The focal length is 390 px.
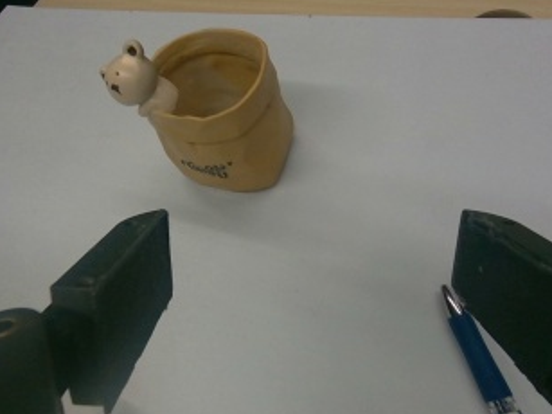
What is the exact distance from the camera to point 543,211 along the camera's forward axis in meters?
0.205

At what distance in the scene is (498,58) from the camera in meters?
0.257

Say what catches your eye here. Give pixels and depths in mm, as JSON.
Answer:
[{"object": "blue pen", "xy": [477, 359], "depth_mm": 175}, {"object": "cup", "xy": [223, 114], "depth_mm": 192}]

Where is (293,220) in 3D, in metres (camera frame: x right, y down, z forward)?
(0.011, 0.008, 0.241)

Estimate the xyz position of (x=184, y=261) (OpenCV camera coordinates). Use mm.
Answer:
(-58, 35, 247)

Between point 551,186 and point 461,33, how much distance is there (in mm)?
131

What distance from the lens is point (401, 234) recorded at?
0.219 metres

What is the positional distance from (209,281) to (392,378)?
0.377 ft

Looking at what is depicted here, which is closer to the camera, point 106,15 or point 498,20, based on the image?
point 498,20

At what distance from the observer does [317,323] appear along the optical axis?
0.685 ft

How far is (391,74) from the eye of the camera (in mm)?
275

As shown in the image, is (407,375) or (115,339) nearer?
(115,339)

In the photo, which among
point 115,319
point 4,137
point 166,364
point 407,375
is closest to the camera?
point 115,319

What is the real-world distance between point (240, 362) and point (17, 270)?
0.603 feet

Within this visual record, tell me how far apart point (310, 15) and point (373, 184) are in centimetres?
17.5

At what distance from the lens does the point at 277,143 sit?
235mm

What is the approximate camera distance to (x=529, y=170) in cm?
21.7

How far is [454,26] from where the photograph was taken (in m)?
0.280
